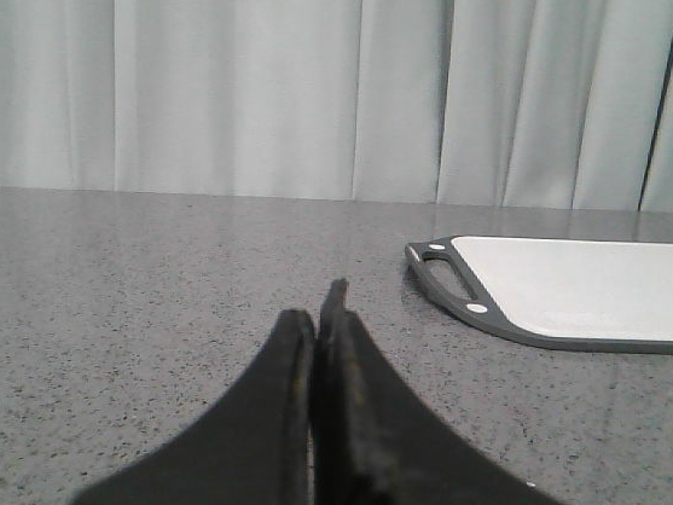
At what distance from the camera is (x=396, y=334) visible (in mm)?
413

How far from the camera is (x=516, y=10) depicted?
72.7cm

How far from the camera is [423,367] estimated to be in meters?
0.371

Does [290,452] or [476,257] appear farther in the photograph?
[476,257]

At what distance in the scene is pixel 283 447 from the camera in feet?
0.232

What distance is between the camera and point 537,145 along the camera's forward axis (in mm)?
789

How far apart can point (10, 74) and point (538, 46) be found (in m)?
0.661

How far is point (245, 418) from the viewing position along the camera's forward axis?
78mm

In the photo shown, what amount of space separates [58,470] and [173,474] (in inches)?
9.46

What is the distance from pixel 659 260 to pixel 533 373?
0.954 feet

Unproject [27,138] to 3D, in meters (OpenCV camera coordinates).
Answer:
(-0.399, -0.147, 0.754)

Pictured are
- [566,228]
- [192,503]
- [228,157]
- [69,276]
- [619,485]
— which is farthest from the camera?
[228,157]

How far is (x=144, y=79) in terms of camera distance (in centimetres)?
73.2

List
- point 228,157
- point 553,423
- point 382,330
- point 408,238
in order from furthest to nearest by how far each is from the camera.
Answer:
point 228,157 > point 408,238 > point 382,330 > point 553,423

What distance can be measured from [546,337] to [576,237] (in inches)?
12.19

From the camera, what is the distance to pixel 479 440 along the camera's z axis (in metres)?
0.314

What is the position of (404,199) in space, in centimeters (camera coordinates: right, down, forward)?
(9.2, -7.2, 80.4)

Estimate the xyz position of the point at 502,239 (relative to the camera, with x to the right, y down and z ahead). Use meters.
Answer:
(0.174, -0.014, 0.627)

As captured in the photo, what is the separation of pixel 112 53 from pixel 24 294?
390 mm

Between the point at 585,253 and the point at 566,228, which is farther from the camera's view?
the point at 566,228

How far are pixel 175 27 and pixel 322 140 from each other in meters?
0.228

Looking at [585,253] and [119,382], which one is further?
[585,253]

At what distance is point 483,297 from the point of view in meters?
0.469
